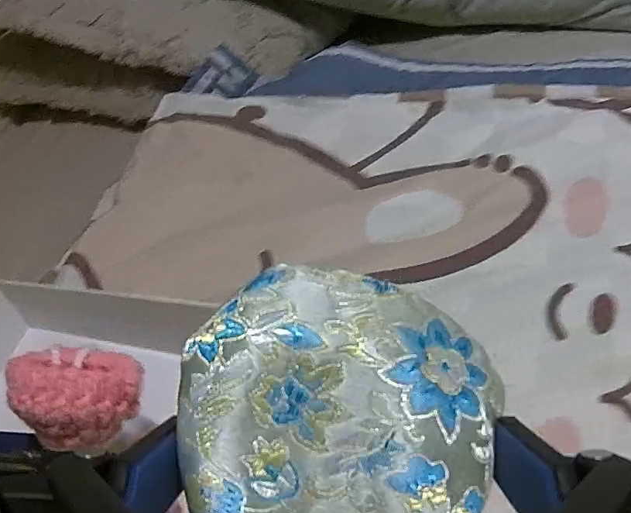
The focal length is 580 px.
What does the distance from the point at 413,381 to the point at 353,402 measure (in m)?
0.013

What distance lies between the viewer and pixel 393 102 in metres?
0.455

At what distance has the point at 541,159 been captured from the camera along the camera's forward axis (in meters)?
0.368

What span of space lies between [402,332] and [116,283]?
1.075 feet

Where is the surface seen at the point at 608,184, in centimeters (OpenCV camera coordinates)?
(18.7, -4.8, 33.7)

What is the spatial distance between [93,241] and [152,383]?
146 mm

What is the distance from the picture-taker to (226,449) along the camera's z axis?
0.111 meters

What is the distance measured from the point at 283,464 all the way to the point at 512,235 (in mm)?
266

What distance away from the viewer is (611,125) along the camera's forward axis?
36.6 centimetres

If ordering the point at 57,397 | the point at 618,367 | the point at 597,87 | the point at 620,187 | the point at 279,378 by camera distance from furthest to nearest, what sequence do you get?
1. the point at 597,87
2. the point at 620,187
3. the point at 618,367
4. the point at 57,397
5. the point at 279,378

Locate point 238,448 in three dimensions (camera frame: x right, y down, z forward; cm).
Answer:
(-1.6, 3.8, 11.1)

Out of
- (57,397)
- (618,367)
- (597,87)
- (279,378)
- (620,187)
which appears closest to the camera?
(279,378)

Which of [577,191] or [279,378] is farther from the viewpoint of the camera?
[577,191]

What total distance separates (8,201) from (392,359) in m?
0.593

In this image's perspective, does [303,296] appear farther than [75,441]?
No

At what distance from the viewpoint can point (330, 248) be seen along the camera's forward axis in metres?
0.385

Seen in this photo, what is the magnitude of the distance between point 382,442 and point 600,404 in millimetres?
186

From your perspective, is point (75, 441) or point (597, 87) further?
point (597, 87)

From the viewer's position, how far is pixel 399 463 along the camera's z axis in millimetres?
110

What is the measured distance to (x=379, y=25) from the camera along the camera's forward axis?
0.645m

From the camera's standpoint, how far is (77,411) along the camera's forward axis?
0.683 feet

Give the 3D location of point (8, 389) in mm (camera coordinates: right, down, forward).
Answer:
(-130, 54, 215)

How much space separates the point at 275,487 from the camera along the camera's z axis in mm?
108
